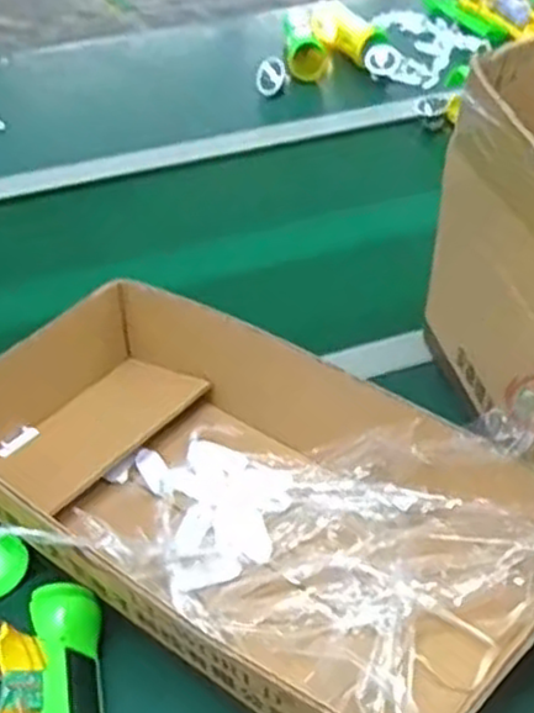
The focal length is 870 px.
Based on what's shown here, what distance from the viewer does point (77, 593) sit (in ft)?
1.822

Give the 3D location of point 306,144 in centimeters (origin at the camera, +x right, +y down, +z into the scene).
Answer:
(5.3, -27.5, 123.7)

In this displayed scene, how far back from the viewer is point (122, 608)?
0.541m

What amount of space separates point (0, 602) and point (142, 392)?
0.211m

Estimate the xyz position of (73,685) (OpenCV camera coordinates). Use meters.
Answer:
(-0.121, 0.204, 0.513)

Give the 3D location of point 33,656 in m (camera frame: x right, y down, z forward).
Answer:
(-0.154, 0.197, 0.546)

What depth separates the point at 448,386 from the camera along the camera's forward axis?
2.612 feet

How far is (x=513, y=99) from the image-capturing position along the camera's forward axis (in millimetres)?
699

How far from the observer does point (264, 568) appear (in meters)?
0.600

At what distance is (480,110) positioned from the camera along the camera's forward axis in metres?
0.652

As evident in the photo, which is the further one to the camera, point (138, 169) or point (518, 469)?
point (138, 169)

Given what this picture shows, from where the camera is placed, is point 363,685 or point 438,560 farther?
point 438,560

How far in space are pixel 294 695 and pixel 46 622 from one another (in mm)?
181

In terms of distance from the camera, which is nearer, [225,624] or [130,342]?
[225,624]

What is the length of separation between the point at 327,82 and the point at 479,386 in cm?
82.0

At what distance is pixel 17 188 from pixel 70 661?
71.5 cm

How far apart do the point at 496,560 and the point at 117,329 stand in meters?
0.375

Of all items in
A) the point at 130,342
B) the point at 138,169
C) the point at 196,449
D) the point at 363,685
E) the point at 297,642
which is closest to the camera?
the point at 363,685

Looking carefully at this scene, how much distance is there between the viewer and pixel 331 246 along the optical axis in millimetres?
1118

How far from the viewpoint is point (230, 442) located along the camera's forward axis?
2.278 ft

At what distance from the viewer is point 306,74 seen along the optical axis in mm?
1393

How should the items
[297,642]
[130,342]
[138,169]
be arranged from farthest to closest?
1. [138,169]
2. [130,342]
3. [297,642]

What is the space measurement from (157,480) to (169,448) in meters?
0.059
